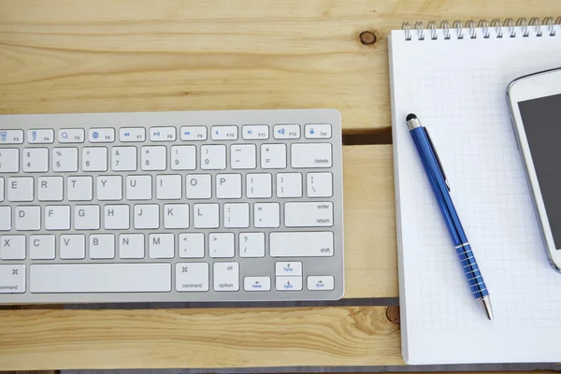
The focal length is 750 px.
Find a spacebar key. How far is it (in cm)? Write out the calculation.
Location: (99, 278)
Edge pixels: (30, 278), (170, 278)
Size in the image = 170 - 30 = 140 px
Actual size ≈ 8.7 cm
Distance = focal length * actual size / size in the image = 750 * 8.7 / 140 = 46.6 cm
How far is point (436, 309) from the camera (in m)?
0.462
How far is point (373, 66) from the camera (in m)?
0.491
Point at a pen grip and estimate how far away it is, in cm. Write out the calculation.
Location: (471, 271)
Edge pixels: (462, 244), (481, 296)
Size in the image = sqrt((481 - 462)^2 + (296 - 244)^2) = 55 px
Actual size ≈ 3.4 cm
Distance = focal length * actual size / size in the image = 750 * 3.4 / 55 = 46.4 cm
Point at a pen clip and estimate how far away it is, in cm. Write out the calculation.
Location: (437, 158)
Edge pixels: (424, 126), (450, 190)
Size in the image = sqrt((450 - 424)^2 + (190 - 126)^2) = 69 px
Actual size ≈ 4.3 cm
Distance = focal length * actual size / size in the image = 750 * 4.3 / 69 = 46.7 cm
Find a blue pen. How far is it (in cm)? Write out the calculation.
Location: (450, 211)
Edge pixels: (410, 114), (491, 318)
Size in the image = sqrt((491 - 410)^2 + (318 - 114)^2) = 219 px
Actual size ≈ 13.6 cm
Distance = focal length * actual size / size in the image = 750 * 13.6 / 219 = 46.6 cm
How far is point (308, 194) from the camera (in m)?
0.464
